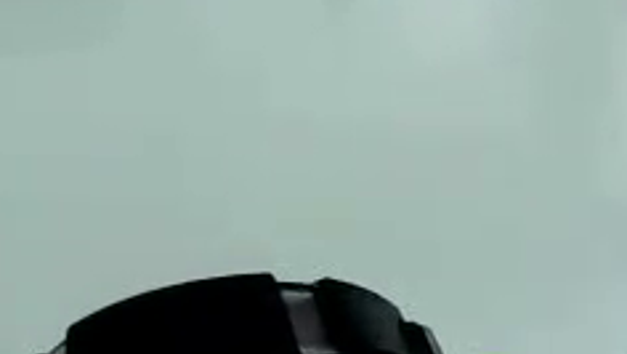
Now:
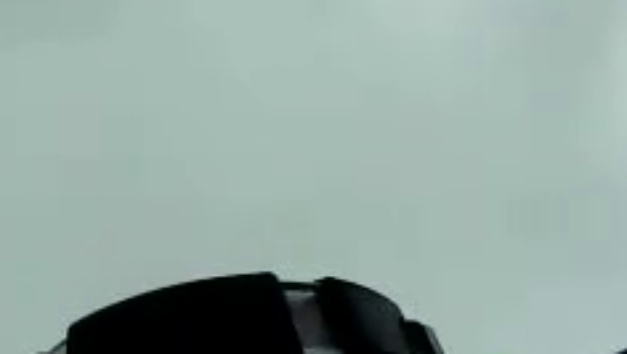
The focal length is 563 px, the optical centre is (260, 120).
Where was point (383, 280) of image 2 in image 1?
[382, 286]
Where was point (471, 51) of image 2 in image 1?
[481, 61]
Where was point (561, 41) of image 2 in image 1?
[572, 50]
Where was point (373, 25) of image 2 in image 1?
[383, 35]
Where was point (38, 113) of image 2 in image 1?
[49, 122]
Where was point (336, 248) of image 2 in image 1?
[340, 252]
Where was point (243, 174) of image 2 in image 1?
[251, 183]
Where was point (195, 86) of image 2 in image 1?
[205, 96]
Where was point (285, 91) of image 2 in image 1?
[295, 101]
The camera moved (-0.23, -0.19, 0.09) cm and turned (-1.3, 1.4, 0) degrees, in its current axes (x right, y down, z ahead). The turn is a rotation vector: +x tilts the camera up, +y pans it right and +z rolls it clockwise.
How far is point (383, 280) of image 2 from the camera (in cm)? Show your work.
Same point in image 1: (382, 286)
Lens distortion: too large to triangulate
Depth ≈ 20.4 cm
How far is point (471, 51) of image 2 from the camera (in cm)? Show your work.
Same point in image 1: (481, 61)
Lens distortion: too large to triangulate
Depth ≈ 38.9 cm
